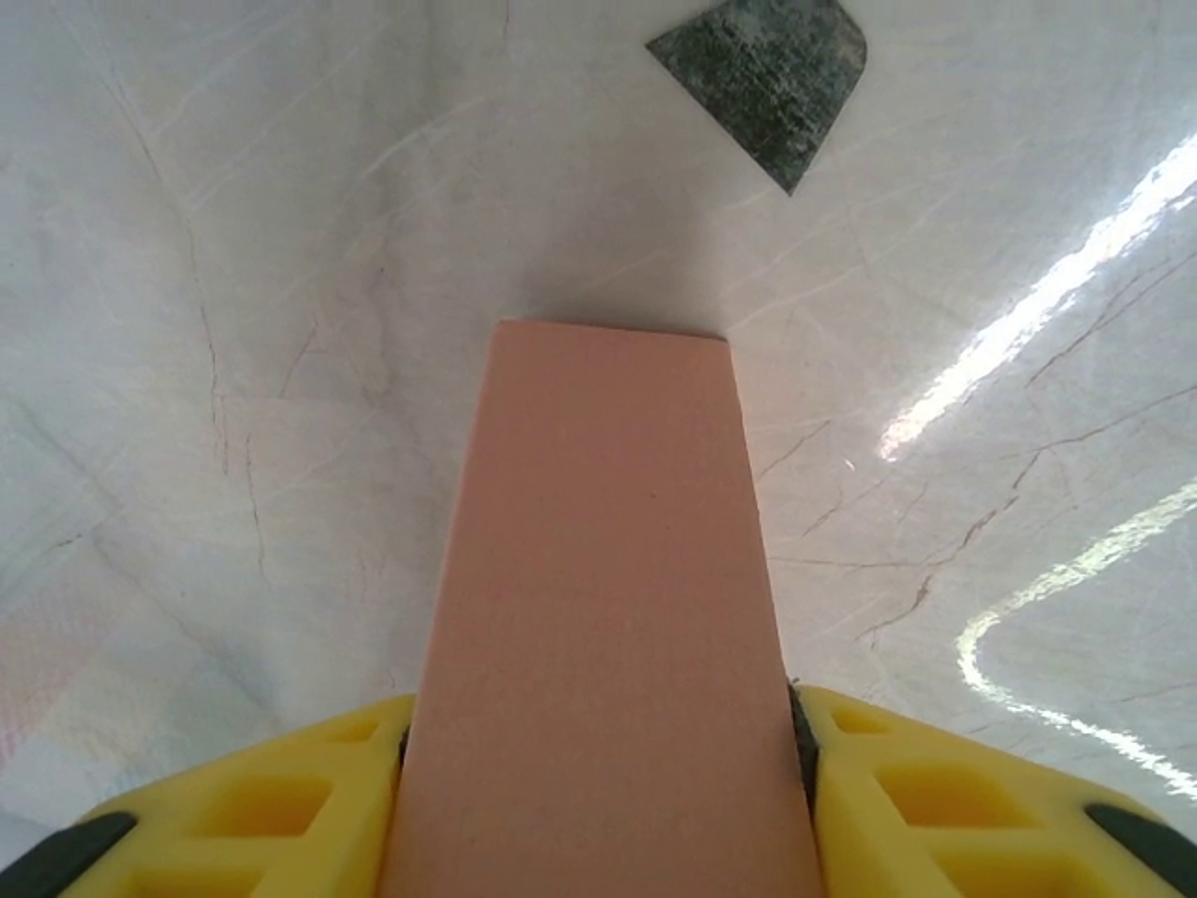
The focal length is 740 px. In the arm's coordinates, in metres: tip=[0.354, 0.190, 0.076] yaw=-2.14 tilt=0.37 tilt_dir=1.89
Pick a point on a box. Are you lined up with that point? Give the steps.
Box: pixel (603, 635)
Going straight down, the gripper lands at: (681, 407)
Offset right in the picture ≈ -0.001 m
Offset up in the picture ≈ 0.017 m (measured parallel to the ground, though from here the point appears below the landing spot)
Picture right, in the arm's axes = (cos(yaw), sin(yaw)) = (cos(-2.14), sin(-2.14)) = (-0.539, -0.842)
Picture up, in the arm's axes = (-sin(yaw), cos(yaw)) = (0.842, -0.539)
Move = offset right * picture right + offset up * picture up = -0.001 * (-0.539, -0.842) + 0.017 * (0.842, -0.539) = (0.015, -0.008) m
New position = tip + move = (0.354, 0.190) + (0.015, -0.008) = (0.369, 0.182) m
Distance to move = sqrt(0.015^2 + (-0.008)^2) = 0.017 m
Lined up (within 0.02 m)? 0.017 < 0.02, so yes
